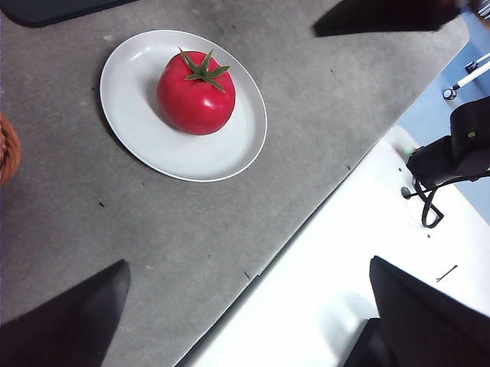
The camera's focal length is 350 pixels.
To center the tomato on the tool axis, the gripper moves 5.4 centimetres left and 3.9 centimetres up.
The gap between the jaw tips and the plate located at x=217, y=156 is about 27.8 centimetres.
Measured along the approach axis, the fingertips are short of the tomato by 23.6 centimetres.
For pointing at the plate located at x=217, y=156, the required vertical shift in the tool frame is down.
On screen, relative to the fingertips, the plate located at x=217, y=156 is higher.
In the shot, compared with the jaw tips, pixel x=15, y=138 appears higher.
